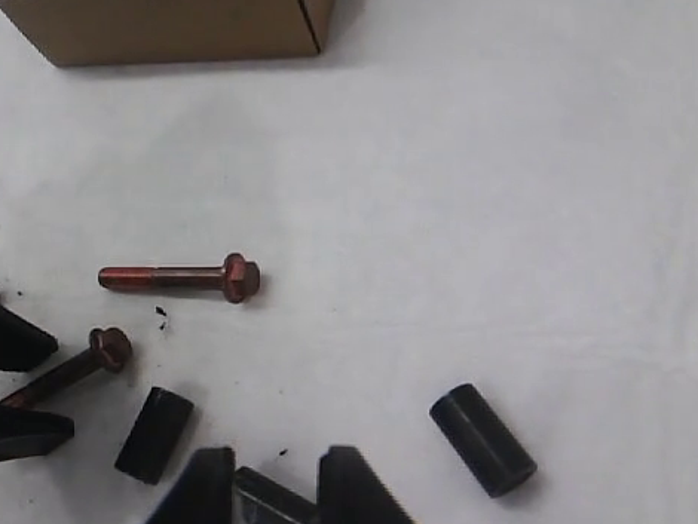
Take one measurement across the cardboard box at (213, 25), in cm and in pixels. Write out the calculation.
True size ~ 15.0 cm
Opposite edges: (17, 25), (328, 25)
Size in pixels = 328 - 17 = 311 px
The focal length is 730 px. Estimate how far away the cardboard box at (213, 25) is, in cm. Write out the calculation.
Depth = focal length * true size / size in pixels = 730 * 15.0 / 311 = 35.2 cm
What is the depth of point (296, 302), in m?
0.284
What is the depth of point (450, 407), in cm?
23.7
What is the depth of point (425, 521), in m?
0.239
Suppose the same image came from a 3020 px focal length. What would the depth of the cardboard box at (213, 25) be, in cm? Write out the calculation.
Depth = focal length * true size / size in pixels = 3020 * 15.0 / 311 = 145.7 cm
